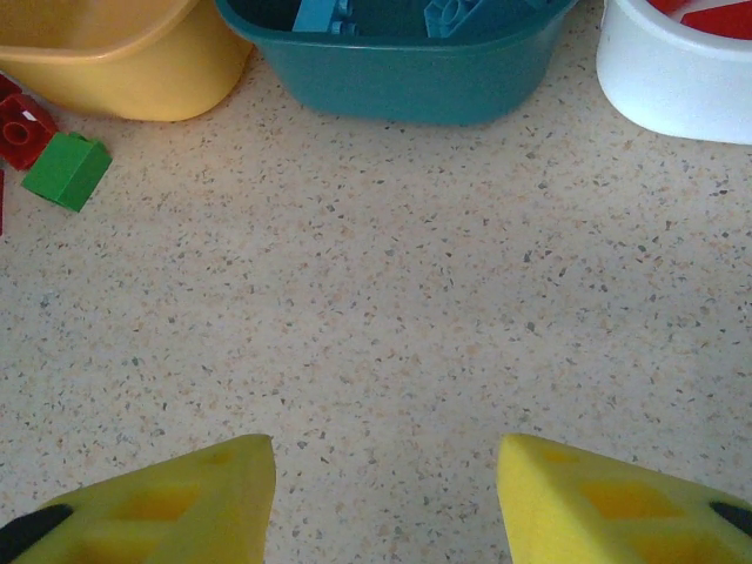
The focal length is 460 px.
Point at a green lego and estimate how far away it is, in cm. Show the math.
Position in the image: (68, 169)
Endpoints: (49, 199), (88, 140)
Apparent span = √((88 - 49)² + (199 - 140)²) = 71 px
Physical span ≈ 4.0 cm
Distance = focal length × physical span / apparent span = 460 × 4.0 / 71 = 25.9 cm
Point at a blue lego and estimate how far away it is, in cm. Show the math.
Position in the image: (335, 20)
Endpoints: (296, 17), (350, 17)
Apparent span = 350 - 296 = 54 px
Physical span ≈ 2.9 cm
Distance = focal length × physical span / apparent span = 460 × 2.9 / 54 = 24.7 cm
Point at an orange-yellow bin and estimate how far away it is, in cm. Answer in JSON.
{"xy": [134, 59], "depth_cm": 21.1}
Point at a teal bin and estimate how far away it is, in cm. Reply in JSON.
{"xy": [388, 73], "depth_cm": 18.9}
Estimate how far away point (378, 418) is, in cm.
19.6
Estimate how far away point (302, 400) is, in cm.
20.5
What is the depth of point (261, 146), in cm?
25.4
